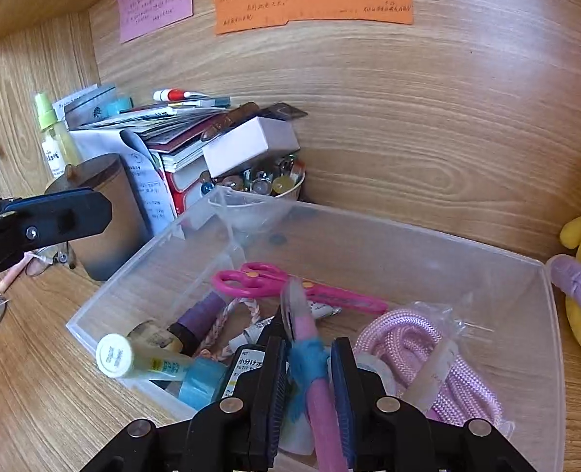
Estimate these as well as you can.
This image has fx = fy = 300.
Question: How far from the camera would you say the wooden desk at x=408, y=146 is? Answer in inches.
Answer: 10.7

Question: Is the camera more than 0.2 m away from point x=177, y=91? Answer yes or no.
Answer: yes

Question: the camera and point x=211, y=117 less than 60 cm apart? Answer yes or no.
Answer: yes

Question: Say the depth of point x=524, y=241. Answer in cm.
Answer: 25.5

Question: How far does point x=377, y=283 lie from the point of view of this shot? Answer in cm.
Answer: 22.3

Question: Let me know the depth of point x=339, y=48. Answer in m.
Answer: 0.247

